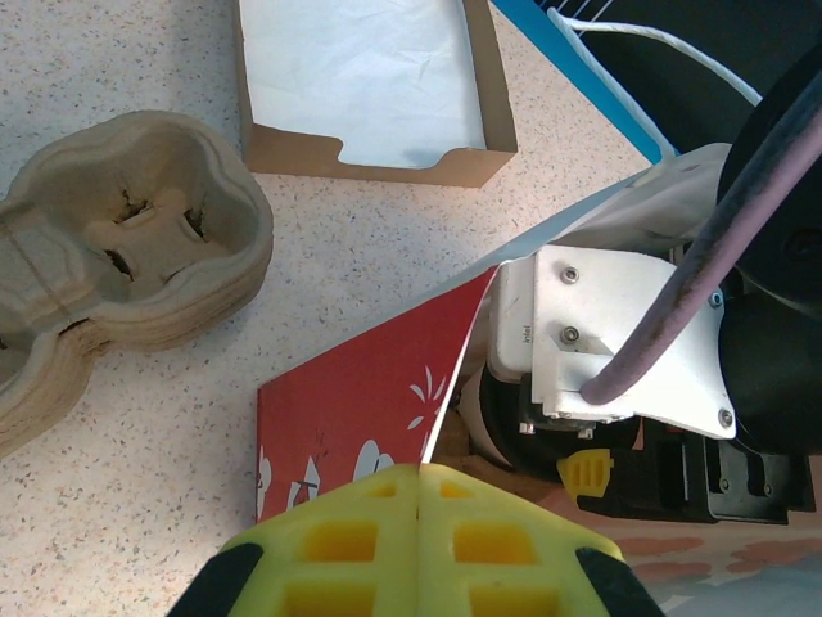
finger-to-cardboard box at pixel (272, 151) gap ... 303 millimetres.
